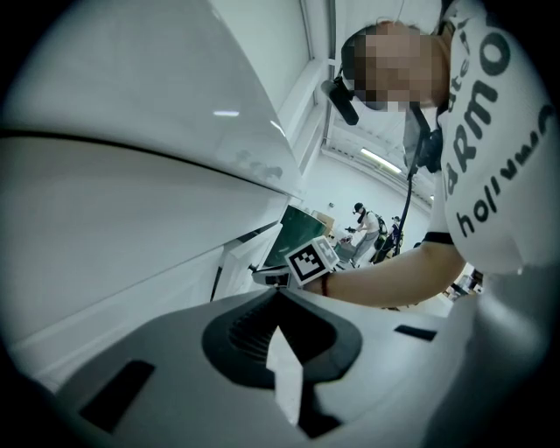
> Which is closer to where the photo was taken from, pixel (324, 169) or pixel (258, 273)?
pixel (258, 273)
